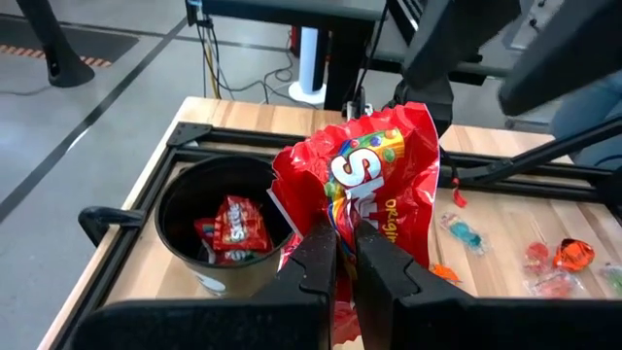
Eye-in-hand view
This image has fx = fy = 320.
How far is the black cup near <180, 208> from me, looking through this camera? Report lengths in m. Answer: 0.353 m
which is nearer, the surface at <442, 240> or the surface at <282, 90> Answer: the surface at <442, 240>
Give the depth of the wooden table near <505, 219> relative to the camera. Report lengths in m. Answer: 0.488 m
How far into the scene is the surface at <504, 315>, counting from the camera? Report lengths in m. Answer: 0.035 m
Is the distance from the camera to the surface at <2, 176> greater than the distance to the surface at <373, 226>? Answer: yes
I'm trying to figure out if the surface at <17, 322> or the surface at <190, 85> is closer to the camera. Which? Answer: the surface at <17, 322>
